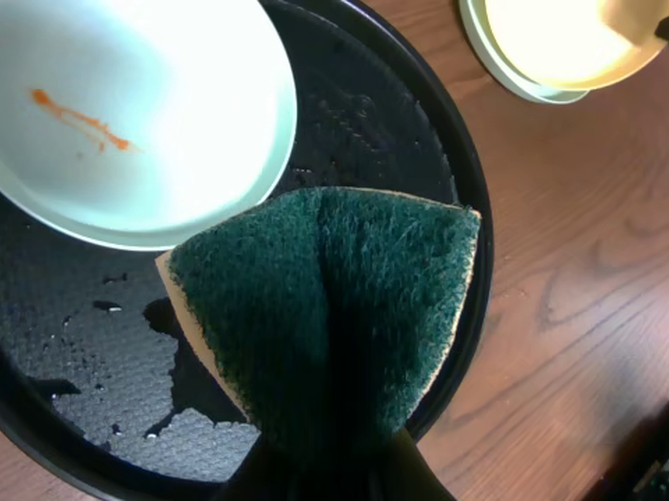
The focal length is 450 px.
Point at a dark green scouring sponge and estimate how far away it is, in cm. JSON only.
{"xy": [329, 299], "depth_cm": 8.2}
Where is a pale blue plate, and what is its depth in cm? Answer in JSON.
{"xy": [113, 118], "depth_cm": 25.5}
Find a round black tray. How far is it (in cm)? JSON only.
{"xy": [22, 348], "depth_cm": 23.7}
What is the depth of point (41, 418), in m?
0.231
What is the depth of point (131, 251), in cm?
26.7
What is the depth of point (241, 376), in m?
0.074
